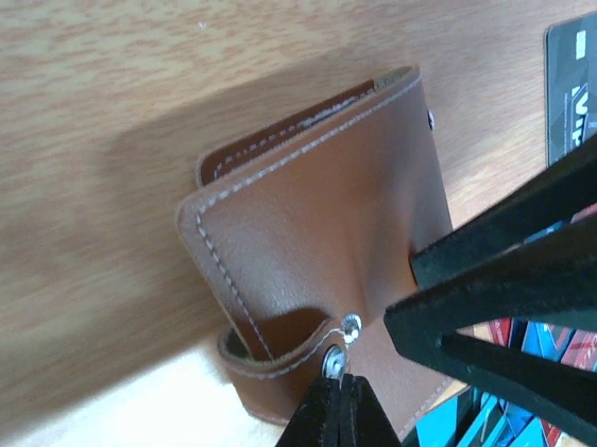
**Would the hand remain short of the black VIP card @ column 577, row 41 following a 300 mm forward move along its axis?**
No.

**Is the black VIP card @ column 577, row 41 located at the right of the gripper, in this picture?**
Yes.

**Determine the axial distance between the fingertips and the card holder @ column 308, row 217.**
Roughly 1.9 cm.

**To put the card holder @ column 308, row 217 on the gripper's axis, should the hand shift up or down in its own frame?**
Up.

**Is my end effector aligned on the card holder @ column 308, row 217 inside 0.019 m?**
No.

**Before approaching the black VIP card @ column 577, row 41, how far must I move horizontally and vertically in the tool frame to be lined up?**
10.2 cm right, then 7.6 cm up.

